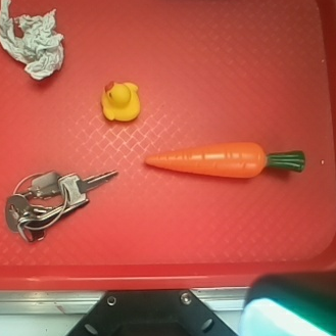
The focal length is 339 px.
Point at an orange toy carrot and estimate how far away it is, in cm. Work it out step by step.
Pixel: (220, 160)
Endpoints: (145, 160), (305, 160)
Apparent span = 305 − 145 = 160 px
Actual span ≈ 12.8 cm
Distance from the camera = focal length × actual span ÷ apparent span = 339 × 12.8 ÷ 160 = 27.1 cm
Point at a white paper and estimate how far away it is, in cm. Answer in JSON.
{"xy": [29, 40], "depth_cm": 25.6}
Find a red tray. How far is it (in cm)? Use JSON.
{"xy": [220, 242], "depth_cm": 28.3}
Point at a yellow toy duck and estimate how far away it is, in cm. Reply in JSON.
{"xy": [122, 102], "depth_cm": 26.5}
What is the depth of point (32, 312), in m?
0.278
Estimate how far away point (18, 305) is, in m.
0.278
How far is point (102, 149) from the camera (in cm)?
28.4
